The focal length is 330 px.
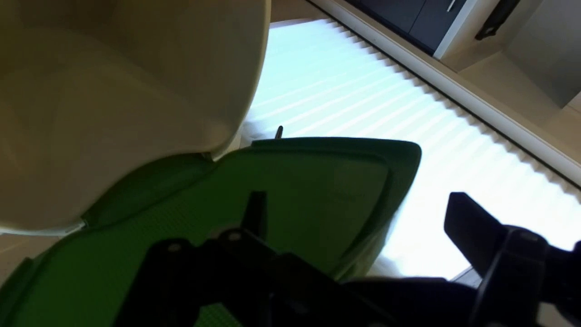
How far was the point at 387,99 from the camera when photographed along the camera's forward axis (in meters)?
1.346

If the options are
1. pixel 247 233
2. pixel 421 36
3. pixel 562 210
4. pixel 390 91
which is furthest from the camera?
pixel 421 36

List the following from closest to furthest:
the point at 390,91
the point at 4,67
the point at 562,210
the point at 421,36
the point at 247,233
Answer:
the point at 247,233
the point at 4,67
the point at 562,210
the point at 390,91
the point at 421,36

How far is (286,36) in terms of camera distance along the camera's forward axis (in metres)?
1.491

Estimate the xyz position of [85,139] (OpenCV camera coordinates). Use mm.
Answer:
(-170, -21, 273)

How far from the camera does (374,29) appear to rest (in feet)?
5.163

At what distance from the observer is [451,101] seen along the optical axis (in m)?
1.441

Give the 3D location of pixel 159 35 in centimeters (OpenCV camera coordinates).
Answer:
(-13.8, -13.3, 34.4)

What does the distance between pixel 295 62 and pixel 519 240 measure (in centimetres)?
133.6

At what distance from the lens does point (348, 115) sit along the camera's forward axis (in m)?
1.221

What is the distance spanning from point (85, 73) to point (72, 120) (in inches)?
2.16

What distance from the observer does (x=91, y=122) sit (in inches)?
11.09

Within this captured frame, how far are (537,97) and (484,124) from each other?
36.4cm

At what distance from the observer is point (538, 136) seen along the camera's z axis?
4.199 ft

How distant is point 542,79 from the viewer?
165.5cm

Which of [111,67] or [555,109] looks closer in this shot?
[111,67]

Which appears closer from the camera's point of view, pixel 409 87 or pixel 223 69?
pixel 223 69

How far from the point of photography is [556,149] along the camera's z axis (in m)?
1.251

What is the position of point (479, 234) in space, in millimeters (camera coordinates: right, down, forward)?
(73, 27, 130)

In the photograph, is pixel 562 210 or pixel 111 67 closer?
pixel 111 67

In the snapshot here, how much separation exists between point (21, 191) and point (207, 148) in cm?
13.8

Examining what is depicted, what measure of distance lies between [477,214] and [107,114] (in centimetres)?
29.0

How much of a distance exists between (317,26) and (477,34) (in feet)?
2.559
